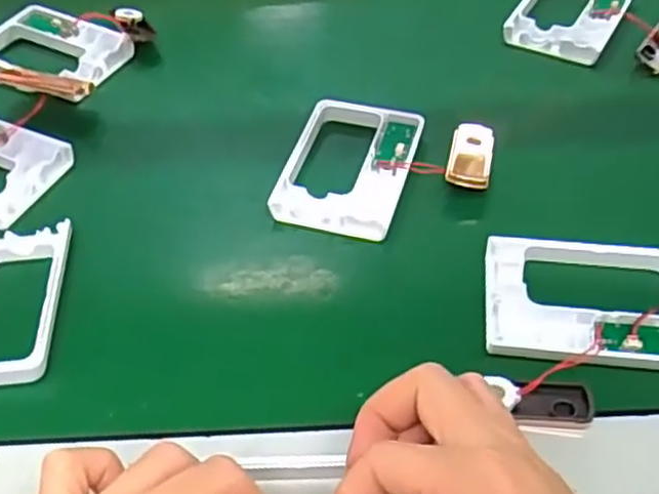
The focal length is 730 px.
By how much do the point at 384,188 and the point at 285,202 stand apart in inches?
2.21

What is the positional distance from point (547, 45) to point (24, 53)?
37.5 centimetres

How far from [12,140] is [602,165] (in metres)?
0.35

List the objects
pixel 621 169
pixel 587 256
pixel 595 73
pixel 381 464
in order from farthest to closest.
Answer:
pixel 595 73
pixel 621 169
pixel 587 256
pixel 381 464

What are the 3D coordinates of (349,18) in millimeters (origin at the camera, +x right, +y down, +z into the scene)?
(15, -169, 537)

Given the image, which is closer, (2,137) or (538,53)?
(2,137)

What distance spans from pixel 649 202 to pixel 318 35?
0.840 feet

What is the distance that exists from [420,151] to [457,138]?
0.075 feet

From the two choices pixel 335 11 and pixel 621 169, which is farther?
pixel 335 11

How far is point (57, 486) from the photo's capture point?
24.4cm

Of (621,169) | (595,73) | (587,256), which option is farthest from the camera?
(595,73)

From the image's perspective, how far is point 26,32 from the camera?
1.724 ft

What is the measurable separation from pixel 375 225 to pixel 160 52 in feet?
0.77

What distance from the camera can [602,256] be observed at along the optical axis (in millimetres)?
359

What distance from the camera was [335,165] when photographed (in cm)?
42.2

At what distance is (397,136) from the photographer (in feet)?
1.42

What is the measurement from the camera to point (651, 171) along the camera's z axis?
42.4 centimetres

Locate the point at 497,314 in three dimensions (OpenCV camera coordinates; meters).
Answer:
(0.080, 0.032, 0.346)

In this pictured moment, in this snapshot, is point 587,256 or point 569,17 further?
point 569,17

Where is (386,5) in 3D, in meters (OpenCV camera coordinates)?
(0.043, -0.179, 0.539)

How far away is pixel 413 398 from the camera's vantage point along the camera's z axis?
10.73 inches

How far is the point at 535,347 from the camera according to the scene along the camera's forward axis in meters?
0.33

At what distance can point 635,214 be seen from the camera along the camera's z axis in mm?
428
